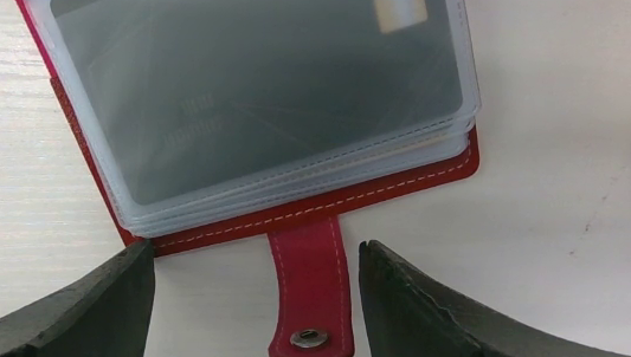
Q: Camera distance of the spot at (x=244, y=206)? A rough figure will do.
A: Roughly 0.13 m from the viewpoint.
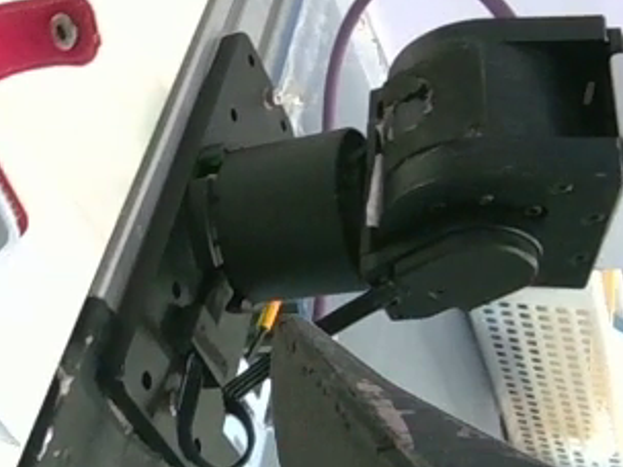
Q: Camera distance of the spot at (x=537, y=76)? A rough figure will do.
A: Roughly 0.29 m from the viewpoint.
